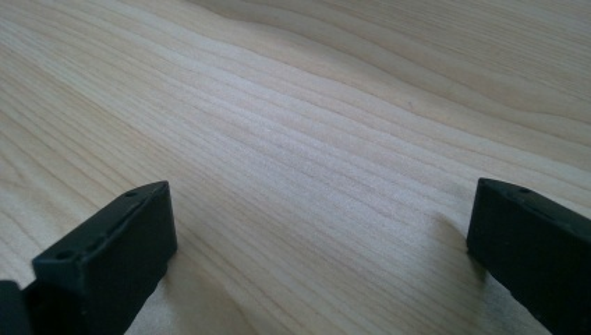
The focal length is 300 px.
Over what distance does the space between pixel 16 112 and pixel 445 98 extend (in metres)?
0.171

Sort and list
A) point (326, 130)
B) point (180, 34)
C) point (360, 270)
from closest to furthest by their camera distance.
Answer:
point (360, 270)
point (326, 130)
point (180, 34)

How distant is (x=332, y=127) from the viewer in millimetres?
116

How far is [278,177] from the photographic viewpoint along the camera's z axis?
0.106 m

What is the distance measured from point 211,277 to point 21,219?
0.067 m

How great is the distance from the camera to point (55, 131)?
4.51 inches

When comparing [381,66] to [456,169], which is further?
[381,66]

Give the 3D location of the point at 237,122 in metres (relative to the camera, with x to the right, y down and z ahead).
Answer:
(-0.022, -0.017, 0.117)

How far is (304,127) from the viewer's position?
11.6cm

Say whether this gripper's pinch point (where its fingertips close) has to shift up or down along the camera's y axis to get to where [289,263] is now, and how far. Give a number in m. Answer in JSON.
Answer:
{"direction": "down", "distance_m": 0.023}

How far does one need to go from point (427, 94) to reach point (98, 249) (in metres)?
0.122

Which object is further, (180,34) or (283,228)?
(180,34)

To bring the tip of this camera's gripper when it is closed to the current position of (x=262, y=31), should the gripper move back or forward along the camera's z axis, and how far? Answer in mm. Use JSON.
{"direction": "forward", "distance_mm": 28}

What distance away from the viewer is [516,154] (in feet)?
0.363

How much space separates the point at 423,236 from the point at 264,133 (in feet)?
0.216

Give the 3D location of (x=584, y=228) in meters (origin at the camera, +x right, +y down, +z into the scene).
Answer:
(0.056, 0.012, 0.058)

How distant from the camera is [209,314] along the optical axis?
0.087 m

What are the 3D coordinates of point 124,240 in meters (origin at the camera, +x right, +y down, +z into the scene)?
(-0.034, 0.015, 0.061)

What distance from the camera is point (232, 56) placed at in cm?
13.3

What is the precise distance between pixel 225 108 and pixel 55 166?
0.210 ft

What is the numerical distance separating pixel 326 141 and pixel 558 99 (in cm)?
9.7

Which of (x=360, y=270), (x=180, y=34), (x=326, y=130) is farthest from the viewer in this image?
(x=180, y=34)

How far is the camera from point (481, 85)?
0.126 m

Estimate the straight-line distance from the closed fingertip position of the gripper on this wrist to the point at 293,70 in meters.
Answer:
0.052

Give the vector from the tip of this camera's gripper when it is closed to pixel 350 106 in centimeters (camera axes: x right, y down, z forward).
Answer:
(1.3, -3.1, 0.8)

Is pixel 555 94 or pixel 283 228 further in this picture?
pixel 555 94

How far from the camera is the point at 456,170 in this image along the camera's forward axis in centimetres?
10.8
